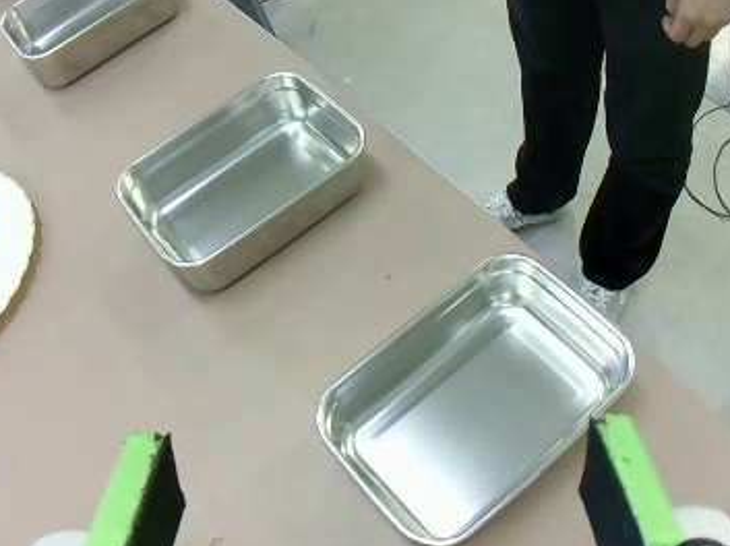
- point <443, 42> distance to camera (m): 2.021
- nearer to lens (point <642, 232> / point <253, 102>): point <253, 102>
- point <282, 56> camera range (m): 0.706
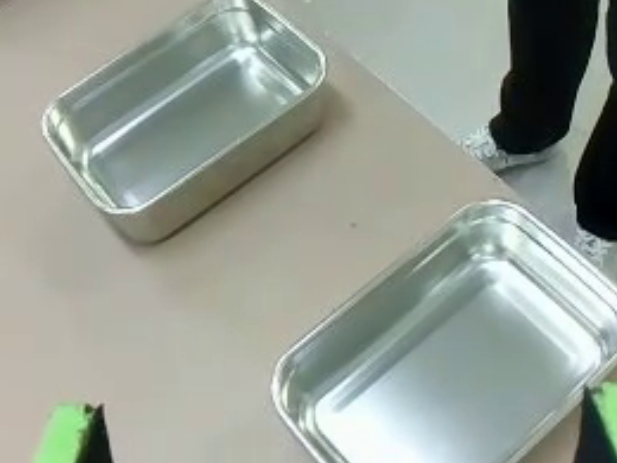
- point <539, 442> distance to camera (m): 0.470
- nearer to lens (point <497, 376> / point <93, 217>): point <497, 376>
- point <416, 309> camera range (m): 0.508
